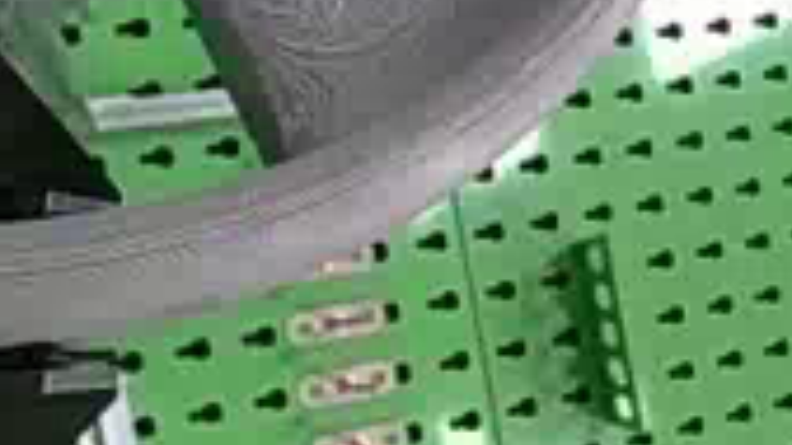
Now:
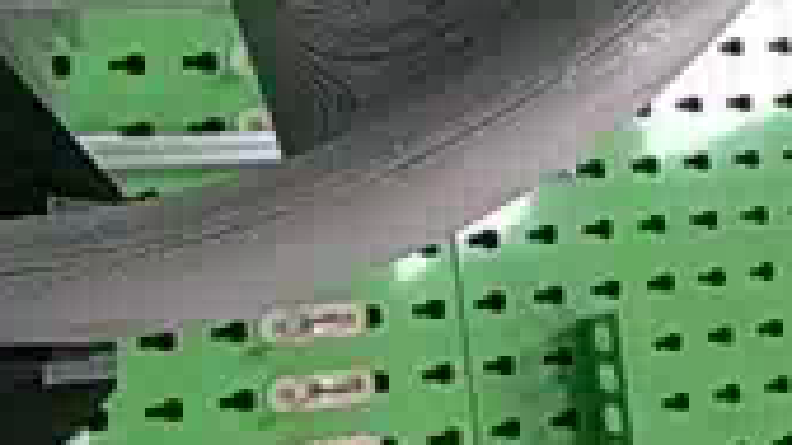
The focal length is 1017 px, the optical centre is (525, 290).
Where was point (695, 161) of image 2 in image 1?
[678, 86]
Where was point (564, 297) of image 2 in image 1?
[559, 223]
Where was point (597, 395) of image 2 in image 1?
[594, 314]
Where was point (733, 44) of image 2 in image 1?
out of view
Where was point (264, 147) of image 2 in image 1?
hidden
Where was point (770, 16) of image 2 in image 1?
out of view
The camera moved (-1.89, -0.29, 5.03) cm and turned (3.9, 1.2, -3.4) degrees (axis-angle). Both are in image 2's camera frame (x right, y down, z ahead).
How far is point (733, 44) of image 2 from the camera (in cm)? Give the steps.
Same point in image 1: out of view, so can't triangulate
Estimated depth ≈ 89.9 cm
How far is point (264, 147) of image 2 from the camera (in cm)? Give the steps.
Same point in image 1: hidden, so can't triangulate
Estimated depth ≈ 73.0 cm
